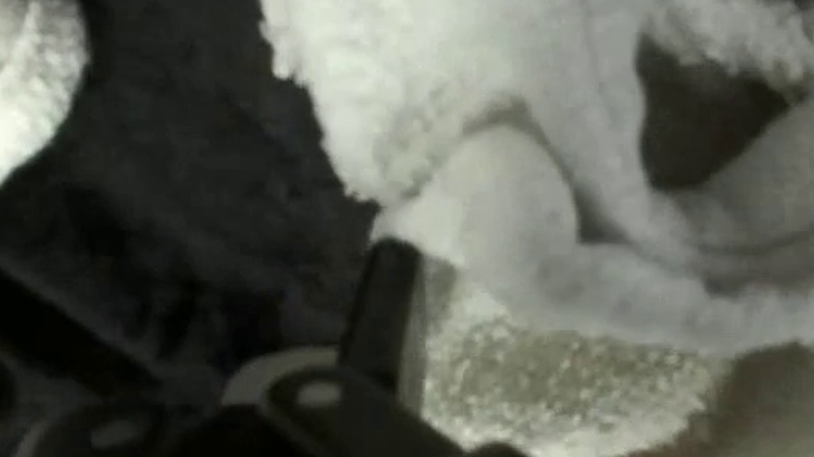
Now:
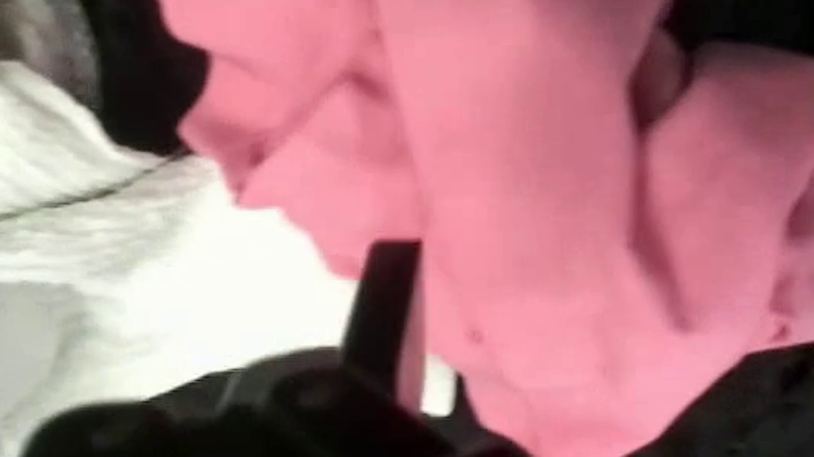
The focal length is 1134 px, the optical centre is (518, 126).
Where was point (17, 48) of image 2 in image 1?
out of view
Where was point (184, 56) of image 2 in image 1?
out of view
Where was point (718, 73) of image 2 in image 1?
out of view
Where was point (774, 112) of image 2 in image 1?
out of view
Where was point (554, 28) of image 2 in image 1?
out of view
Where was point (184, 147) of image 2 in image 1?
out of view
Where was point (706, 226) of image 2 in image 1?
out of view
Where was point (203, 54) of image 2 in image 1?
out of view
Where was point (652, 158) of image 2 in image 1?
out of view
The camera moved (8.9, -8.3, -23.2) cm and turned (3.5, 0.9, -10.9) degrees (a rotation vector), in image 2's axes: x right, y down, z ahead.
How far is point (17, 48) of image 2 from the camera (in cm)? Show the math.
Match in image 1: out of view, so can't triangulate
Estimated depth ≈ 30.0 cm
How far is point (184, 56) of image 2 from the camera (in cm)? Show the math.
Match in image 1: out of view, so can't triangulate
Estimated depth ≈ 32.6 cm
